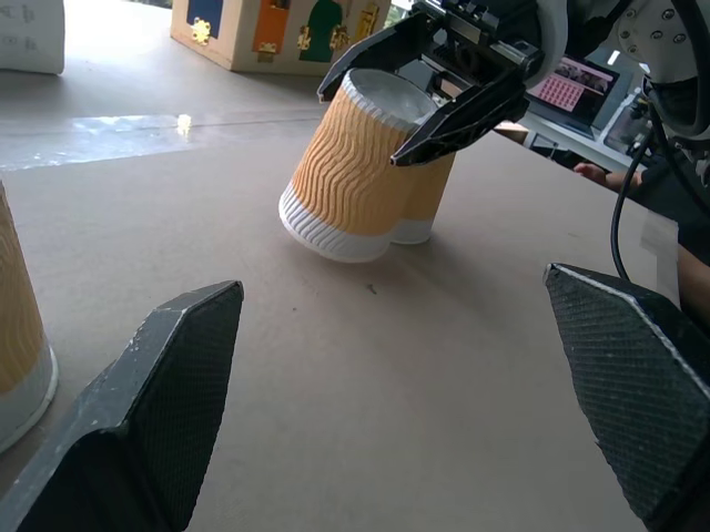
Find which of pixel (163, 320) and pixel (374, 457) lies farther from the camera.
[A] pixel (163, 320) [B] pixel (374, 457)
[B]
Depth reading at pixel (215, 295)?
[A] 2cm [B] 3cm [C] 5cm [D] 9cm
[D]
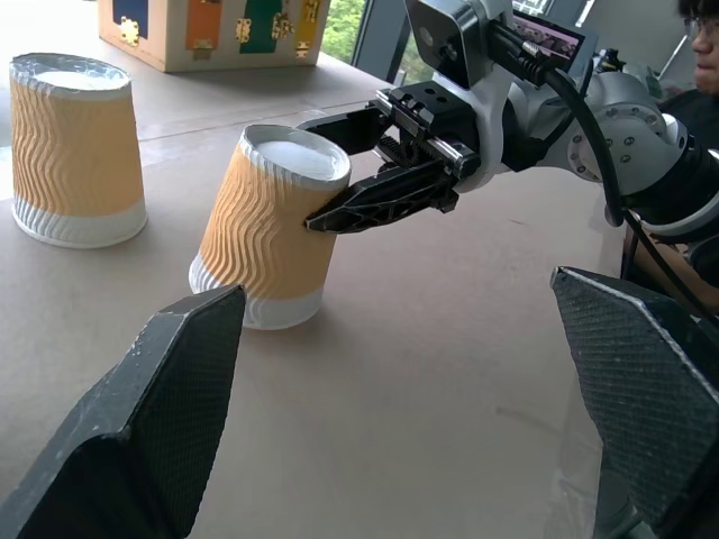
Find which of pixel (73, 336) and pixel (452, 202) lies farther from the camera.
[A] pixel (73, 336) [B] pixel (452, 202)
[B]
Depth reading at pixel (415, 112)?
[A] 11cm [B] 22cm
[B]
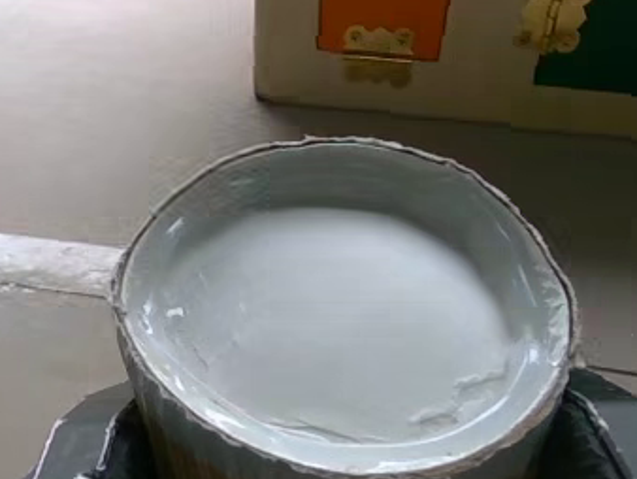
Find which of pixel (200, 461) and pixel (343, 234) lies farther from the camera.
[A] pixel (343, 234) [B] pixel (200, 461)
[A]
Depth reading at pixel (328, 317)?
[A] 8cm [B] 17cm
[A]
